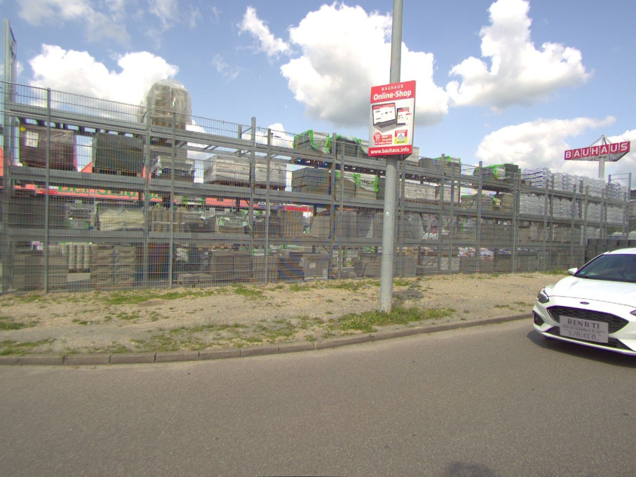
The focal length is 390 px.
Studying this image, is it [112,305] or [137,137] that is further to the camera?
[137,137]

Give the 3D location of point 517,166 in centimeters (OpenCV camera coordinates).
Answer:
(890, -309, 1796)

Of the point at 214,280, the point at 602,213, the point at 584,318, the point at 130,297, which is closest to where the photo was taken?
the point at 584,318

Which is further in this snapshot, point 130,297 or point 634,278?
point 130,297

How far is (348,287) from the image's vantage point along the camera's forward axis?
10364 millimetres

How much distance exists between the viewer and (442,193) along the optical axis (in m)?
15.5

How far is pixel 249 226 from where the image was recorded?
10.9 metres

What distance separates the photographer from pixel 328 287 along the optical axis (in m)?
10.2

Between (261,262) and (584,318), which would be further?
(261,262)

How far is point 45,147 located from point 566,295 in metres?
9.76

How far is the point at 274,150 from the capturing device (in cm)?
1097

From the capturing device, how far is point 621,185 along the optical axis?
78.5 ft

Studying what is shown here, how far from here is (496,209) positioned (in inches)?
652

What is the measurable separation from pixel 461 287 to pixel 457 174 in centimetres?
548

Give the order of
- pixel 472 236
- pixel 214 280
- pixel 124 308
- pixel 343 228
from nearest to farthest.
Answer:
pixel 124 308 → pixel 214 280 → pixel 343 228 → pixel 472 236

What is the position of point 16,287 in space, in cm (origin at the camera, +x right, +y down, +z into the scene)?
(-629, 99, 790)

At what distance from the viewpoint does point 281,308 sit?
724 cm

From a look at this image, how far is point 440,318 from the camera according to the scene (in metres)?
7.03

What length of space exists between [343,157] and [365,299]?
5408mm

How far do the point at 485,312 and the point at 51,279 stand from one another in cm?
928

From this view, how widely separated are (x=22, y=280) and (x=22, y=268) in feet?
0.84

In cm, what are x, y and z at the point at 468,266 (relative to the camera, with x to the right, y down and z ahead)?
(599, 108, 1589)

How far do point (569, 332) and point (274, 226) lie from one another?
735cm
